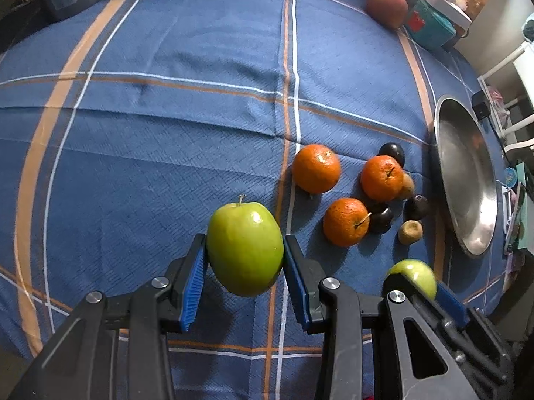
Operator: If someone at the camera is told to take the leftmost of the two, which do they pick, the green apple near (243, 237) or the dark round fruit near (391, 149)?
[a] the dark round fruit
[b] the green apple
Robot: b
Operator: Would cropping away the right half of this picture keep the part of the blue checked cloth near (98, 135) in view?
[a] no
[b] yes
Robot: b
Operator: In a mirror-image copy of this photo, is the green apple to the left or right of the dark round fruit near (391, 149)?
[a] right
[b] left
Robot: a
Operator: Does the green apple miss out on being the more distant of it and the dark round fruit near (391, 149) from the lens?
[a] no
[b] yes
Robot: b
Operator: If the camera focused exactly on the dark round fruit near (391, 149), would the green apple be blurred because it lies behind the focus or in front of the focus?
[a] behind the focus
[b] in front of the focus
Robot: b
Operator: If a horizontal line swept down the image from its top edge, which would it touch first, the green apple or the dark round fruit near (391, 149)?
[a] the green apple
[b] the dark round fruit
Robot: b
